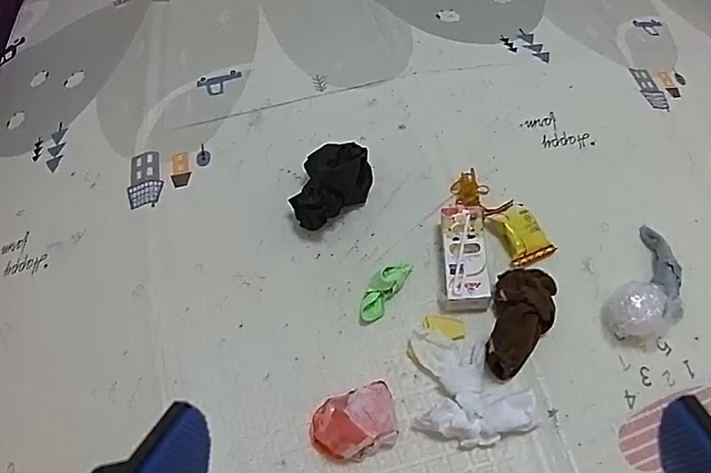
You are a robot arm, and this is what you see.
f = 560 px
Does the width of the black wad near (332, 185) fall short of 0.06 metres? (Y/N) N
From the camera's view, does the yellow packet sit to the right or to the left of the black wad near (332, 185)? right
In this photo, which way must the white carton near (464, 266) travel vertically to reach the crumpled pink wrapper: up or down? down
which way does the white carton near (464, 266) need to move to get to the crumpled pink wrapper? left or right? left
Which horizontal direction in the frame leads the green strip to the brown cloth wad near (523, 320)? right
vertically in the picture, does the crumpled pink wrapper go down or up to reach the green strip? up
Judging by the image, which way, down or up, should the green strip go to reach the black wad near (332, 185)? up
